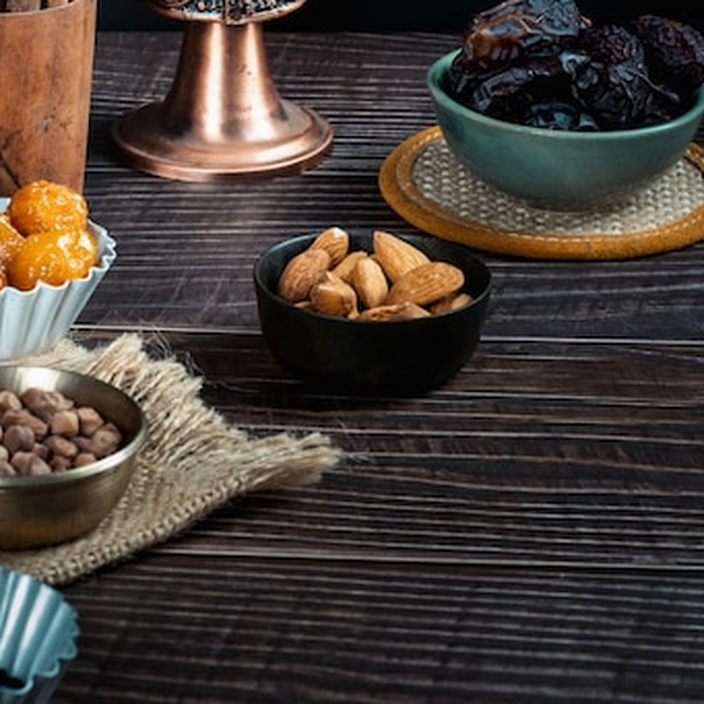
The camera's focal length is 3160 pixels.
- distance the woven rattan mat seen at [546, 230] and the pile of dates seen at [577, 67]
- 0.058 meters
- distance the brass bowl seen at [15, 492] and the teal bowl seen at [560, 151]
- 0.270 meters
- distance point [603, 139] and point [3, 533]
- 0.277 meters
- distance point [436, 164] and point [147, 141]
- 0.105 meters
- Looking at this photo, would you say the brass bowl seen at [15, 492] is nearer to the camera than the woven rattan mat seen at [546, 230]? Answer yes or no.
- yes
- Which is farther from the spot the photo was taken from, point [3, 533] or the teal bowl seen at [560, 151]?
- the teal bowl seen at [560, 151]
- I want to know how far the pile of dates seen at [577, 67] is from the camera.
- 1.062 meters
